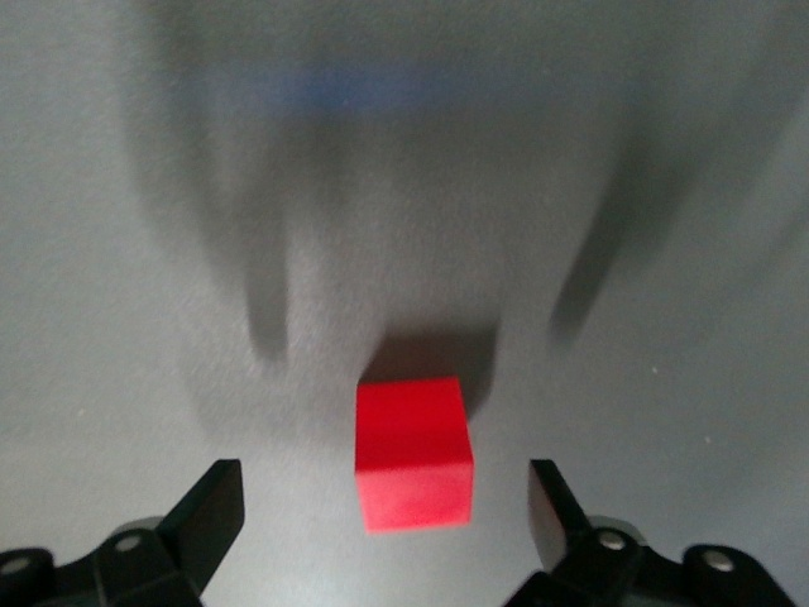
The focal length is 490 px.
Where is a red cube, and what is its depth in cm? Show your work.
Position in the image: (413, 450)
Edges: (406, 380), (420, 528)
Size in the image = sqrt((420 - 406)^2 + (528 - 380)^2) = 149 px
Actual size: about 4.8 cm
Depth = focal length * actual size / size in the image = 490 * 4.8 / 149 = 15.8 cm
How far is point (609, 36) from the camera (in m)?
0.11
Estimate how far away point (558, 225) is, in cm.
13.6
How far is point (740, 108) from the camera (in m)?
0.12
